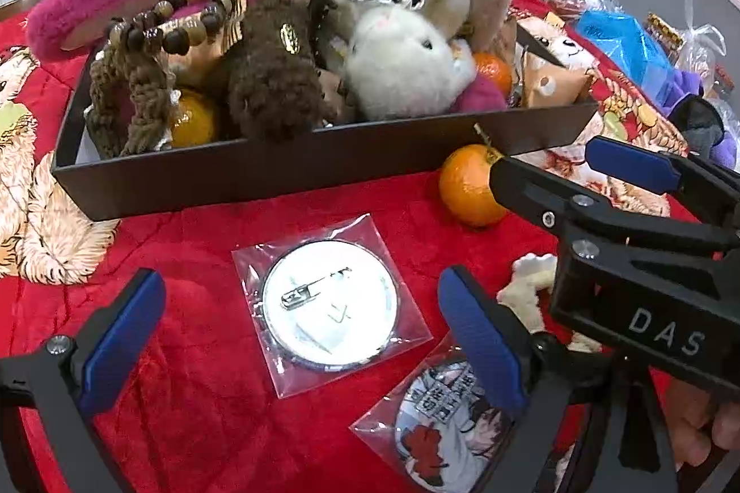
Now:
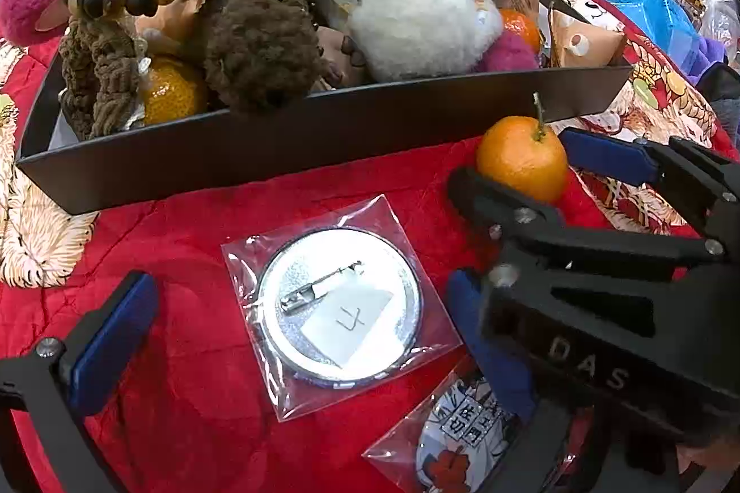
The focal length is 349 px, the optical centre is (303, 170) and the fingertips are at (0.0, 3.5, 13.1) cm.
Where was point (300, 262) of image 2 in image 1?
[297, 266]
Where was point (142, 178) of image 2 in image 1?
[165, 192]
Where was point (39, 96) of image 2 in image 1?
[69, 112]
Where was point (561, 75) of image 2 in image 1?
[529, 113]
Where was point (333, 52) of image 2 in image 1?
[331, 94]
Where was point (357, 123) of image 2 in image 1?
[348, 153]
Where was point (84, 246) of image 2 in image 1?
[107, 249]
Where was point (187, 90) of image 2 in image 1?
[207, 119]
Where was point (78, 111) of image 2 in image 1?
[103, 128]
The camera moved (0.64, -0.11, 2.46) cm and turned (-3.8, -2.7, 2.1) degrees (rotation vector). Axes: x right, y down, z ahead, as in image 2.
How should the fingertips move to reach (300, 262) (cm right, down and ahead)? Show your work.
Same point in image 1: (297, 266)
Lens distortion: too large to triangulate
Depth ≈ 11.1 cm
Right of the camera = (x - centre x) · depth / focal length = (300 - 303) · 11.1 / 349 = -0.1 cm
Down from the camera = (y - centre y) · depth / focal length = (262 - 170) · 11.1 / 349 = 2.9 cm
Offset = (right, down, depth) - fingertips = (-0.1, 2.9, 11.1) - (0.0, 3.5, 13.1) = (-0.1, -0.6, -2.0) cm
Between the fingers? yes
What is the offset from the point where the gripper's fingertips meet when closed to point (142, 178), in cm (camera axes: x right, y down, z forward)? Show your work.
Same point in image 1: (165, 192)
Lens distortion: too large to triangulate
Depth ≈ 11.5 cm
Right of the camera ≈ -5.7 cm
Down from the camera ≈ 0.3 cm
Offset = (right, down, depth) - fingertips = (-5.7, 0.3, 11.5) - (0.0, 3.5, 13.1) = (-5.7, -3.2, -1.6) cm
Between the fingers? no
